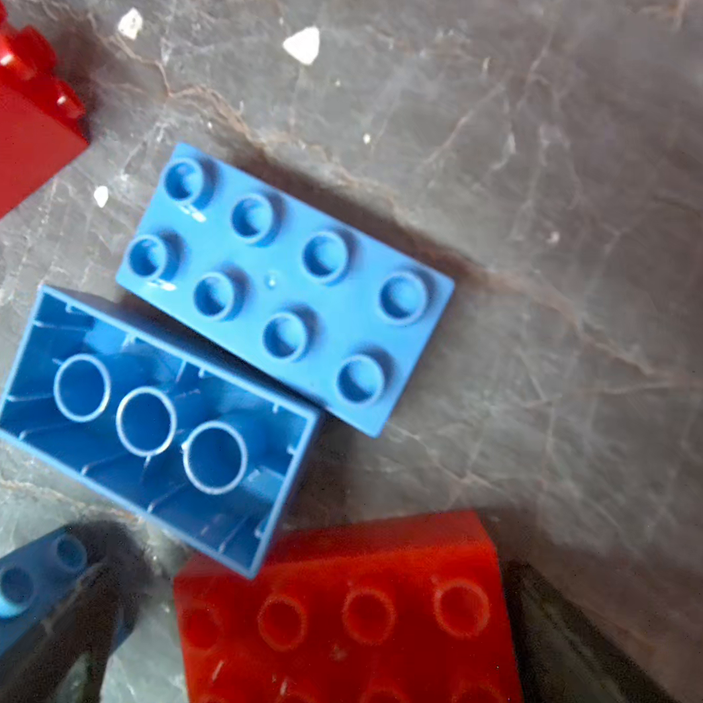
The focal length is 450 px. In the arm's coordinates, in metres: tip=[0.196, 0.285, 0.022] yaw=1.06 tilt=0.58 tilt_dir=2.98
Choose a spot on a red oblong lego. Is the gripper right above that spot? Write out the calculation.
Red oblong lego: pixel (350, 633)
Spot straight below the gripper: (296, 593)
Error right in the picture ≈ 0.013 m
Error up in the picture ≈ -0.002 m
Picture right, in the arm's axes = (cos(yaw), sin(yaw)) = (cos(1.06), sin(1.06)) = (0.489, 0.872)
Picture up, in the arm's axes = (-sin(yaw), cos(yaw)) = (-0.872, 0.489)
Move = error right × picture right + error up × picture up = 0.013 × (0.489, 0.872) + (-0.002) × (-0.872, 0.489) = (0.008, 0.010) m
Target = tip + move = (0.196, 0.285) + (0.008, 0.010) = (0.204, 0.295) m
Length of the move = √(0.008² + 0.010²) = 0.013 m
Lined up (within 0.02 m)? 0.013 < 0.02, so yes
